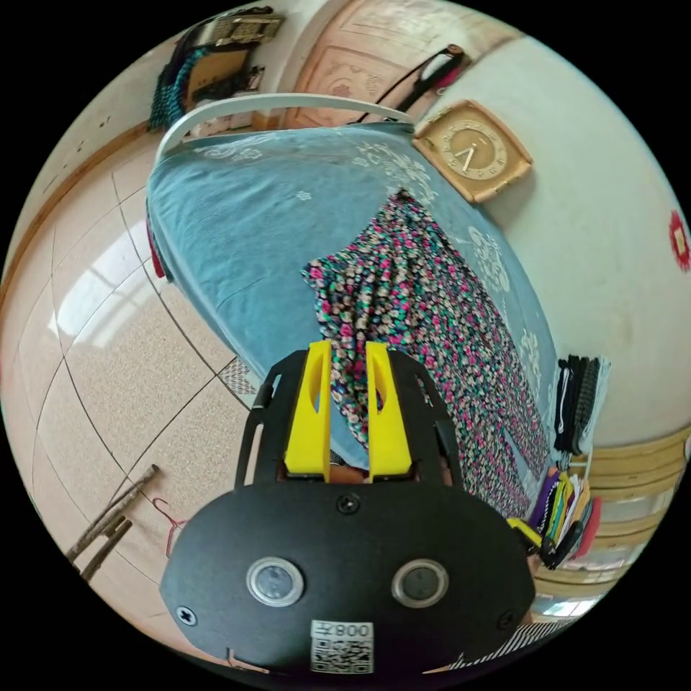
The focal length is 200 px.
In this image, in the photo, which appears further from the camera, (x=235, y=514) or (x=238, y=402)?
(x=238, y=402)

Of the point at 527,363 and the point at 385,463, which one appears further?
the point at 527,363

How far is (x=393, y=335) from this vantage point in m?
0.292

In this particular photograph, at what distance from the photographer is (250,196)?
0.776 feet

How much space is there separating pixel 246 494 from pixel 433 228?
554mm

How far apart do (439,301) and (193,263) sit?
1.348ft

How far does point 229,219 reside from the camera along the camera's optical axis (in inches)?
8.67

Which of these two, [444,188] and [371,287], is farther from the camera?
[444,188]

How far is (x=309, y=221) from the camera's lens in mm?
274

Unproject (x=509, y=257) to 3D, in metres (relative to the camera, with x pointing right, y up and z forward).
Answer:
(0.713, 0.410, 0.659)

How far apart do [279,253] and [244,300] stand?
0.080 metres

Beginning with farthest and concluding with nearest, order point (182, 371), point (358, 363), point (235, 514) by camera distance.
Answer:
point (182, 371) → point (358, 363) → point (235, 514)

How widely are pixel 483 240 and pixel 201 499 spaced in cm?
146.5

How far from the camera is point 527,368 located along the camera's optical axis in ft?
1.783

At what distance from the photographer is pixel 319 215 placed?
28.4 cm

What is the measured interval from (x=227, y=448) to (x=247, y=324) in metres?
0.686

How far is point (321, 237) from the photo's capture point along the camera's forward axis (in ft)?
0.909

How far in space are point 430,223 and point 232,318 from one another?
0.475m

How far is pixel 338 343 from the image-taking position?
252 millimetres

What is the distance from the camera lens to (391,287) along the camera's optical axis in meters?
0.303

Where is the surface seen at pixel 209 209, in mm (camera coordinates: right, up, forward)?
(-199, 203, 207)

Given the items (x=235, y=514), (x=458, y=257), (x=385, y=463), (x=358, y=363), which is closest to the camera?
(x=235, y=514)

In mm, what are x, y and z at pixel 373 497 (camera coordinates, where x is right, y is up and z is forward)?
(7, -41, 48)
